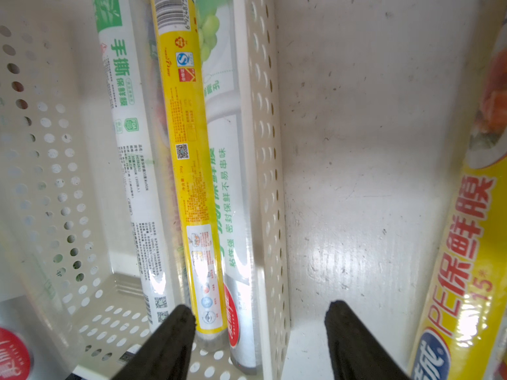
<question>To get the tool pointing straight at the white perforated basket at pixel column 27, row 44, which way do I go and by how much?</question>
<answer>221 millimetres to the left and 113 millimetres up.</answer>
<question>What distance along the pointing axis separates the jaws from the white perforated basket at pixel column 27, row 44?</question>
<answer>Close to 182 millimetres.</answer>
